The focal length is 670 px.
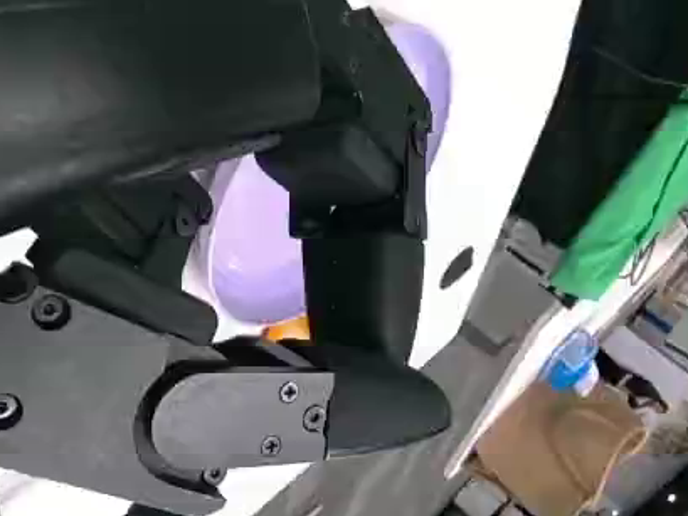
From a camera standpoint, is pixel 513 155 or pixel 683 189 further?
pixel 683 189

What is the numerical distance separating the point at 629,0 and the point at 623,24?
1.04 inches

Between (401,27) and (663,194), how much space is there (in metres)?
0.620

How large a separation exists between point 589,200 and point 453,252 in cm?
28.1

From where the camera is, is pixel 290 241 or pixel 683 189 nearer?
pixel 290 241

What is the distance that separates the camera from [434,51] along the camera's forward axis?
37.7cm

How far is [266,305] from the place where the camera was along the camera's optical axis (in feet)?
1.401

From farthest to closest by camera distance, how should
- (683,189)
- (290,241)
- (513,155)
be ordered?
(683,189) → (513,155) → (290,241)

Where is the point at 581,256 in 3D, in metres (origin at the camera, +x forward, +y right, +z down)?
(0.903, 0.320, -0.002)

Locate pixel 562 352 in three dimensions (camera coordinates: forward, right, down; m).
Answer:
(1.293, 0.426, 0.185)

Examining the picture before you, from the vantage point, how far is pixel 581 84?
0.808m

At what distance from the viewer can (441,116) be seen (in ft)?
1.402

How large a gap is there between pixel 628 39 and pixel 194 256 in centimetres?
59.5

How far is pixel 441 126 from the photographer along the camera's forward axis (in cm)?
43.4

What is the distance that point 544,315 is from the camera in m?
1.034

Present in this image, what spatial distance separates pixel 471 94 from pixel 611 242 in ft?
1.525

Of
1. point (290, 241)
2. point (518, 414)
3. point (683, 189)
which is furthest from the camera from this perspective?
point (518, 414)

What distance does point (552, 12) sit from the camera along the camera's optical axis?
1.739 feet

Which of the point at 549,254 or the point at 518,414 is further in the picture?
the point at 518,414

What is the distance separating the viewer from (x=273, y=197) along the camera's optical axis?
387 millimetres

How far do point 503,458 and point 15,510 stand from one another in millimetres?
1133

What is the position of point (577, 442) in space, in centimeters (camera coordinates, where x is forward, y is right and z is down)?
(127.3, 45.3, 36.1)

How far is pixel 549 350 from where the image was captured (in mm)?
1231
